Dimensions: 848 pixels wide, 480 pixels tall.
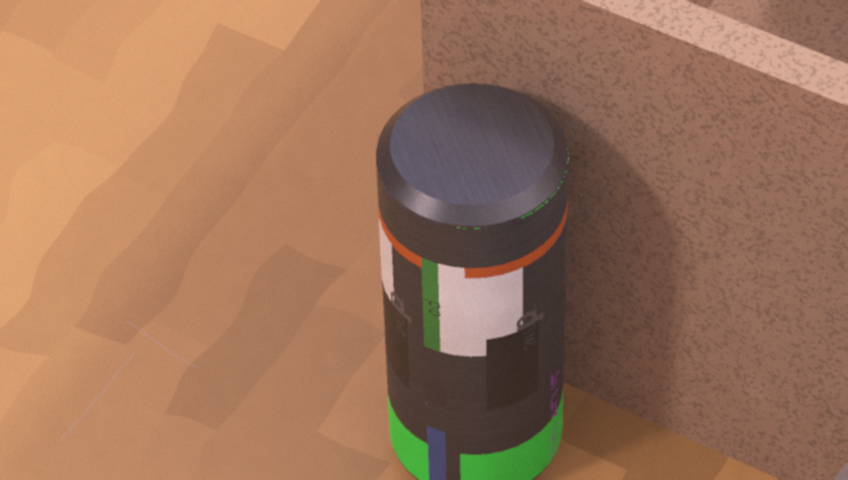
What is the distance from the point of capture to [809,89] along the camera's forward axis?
0.772m

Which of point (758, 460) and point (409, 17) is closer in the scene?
point (758, 460)

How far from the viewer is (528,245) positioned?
2.659 ft

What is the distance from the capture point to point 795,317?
841mm

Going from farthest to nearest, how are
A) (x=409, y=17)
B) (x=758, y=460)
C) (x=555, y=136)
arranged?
(x=409, y=17) → (x=758, y=460) → (x=555, y=136)

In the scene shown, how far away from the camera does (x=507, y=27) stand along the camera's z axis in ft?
2.691

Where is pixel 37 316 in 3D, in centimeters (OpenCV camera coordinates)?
(-12.4, 2.5, 94.8)

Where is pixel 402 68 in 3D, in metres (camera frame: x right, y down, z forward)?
(-0.007, -0.059, 1.015)

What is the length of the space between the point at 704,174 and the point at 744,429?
10.7 centimetres

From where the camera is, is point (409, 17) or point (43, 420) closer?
point (43, 420)

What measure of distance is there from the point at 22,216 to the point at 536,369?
20.8 centimetres

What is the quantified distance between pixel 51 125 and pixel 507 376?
22.7cm

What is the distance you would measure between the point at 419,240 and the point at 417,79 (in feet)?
0.692

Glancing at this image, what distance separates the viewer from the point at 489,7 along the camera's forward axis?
2.685 ft

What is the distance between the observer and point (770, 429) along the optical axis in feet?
2.903

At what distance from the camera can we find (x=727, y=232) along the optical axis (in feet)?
2.726

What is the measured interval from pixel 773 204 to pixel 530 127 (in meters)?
0.070

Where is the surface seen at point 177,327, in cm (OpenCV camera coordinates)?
(-7.9, 2.8, 94.4)

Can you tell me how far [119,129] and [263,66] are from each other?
0.056m

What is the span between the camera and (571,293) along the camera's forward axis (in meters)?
0.891

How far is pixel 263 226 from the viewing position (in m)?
0.970

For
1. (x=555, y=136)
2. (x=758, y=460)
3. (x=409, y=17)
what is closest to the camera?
(x=555, y=136)

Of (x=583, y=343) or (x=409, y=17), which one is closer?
(x=583, y=343)
